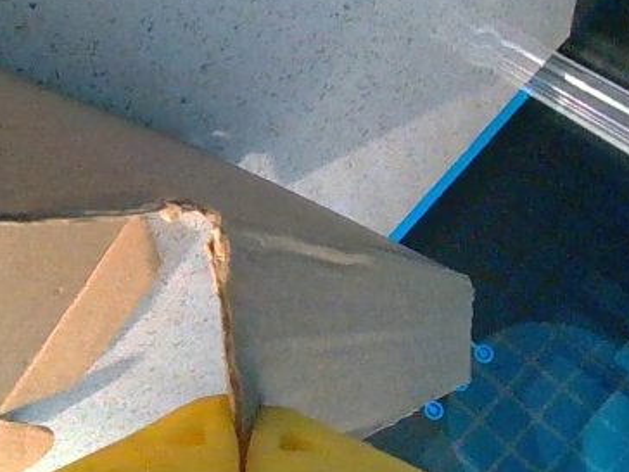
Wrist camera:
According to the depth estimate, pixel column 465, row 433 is 26.2 in from the camera.
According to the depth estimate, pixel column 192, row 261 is 15.7 in from the camera.
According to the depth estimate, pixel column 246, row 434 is 3.2 in from the camera.
